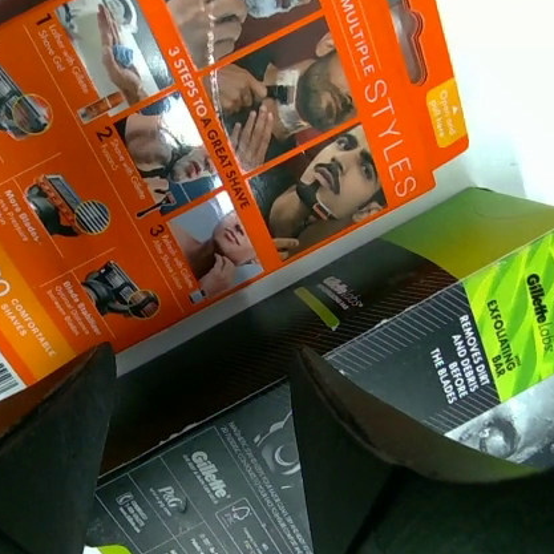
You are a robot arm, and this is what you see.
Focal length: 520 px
you're the gripper. is the orange pack less than 3.2 centimeters from your fingertips? Return a boolean.
false

